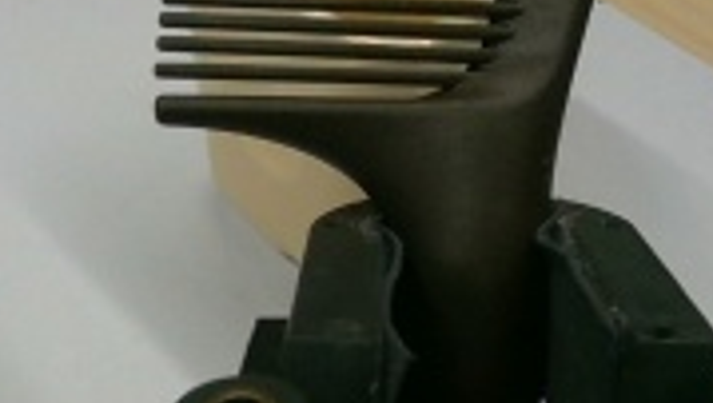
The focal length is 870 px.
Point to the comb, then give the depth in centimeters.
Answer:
(428, 1), 9.7 centimeters

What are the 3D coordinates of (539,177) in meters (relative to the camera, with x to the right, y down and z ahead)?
(0.020, -0.003, 0.095)

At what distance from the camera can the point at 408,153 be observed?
0.094 meters

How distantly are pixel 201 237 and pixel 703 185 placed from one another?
0.573ft

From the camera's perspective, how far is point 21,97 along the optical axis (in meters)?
0.311

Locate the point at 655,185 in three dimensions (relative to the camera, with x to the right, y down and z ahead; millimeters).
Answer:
(105, -6, 300)

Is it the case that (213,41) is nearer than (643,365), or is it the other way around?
(643,365)

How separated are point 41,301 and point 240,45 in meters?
0.189

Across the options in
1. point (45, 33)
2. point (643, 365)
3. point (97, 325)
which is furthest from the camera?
point (45, 33)

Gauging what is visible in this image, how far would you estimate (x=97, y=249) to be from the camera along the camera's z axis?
0.896 ft

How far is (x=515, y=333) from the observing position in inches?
3.71

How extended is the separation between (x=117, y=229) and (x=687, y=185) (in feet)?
0.637

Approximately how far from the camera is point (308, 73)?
0.096 m

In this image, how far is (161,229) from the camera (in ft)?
0.916

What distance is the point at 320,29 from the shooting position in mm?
96

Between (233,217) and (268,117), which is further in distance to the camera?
(233,217)

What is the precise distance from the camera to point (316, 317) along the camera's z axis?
7.8 cm
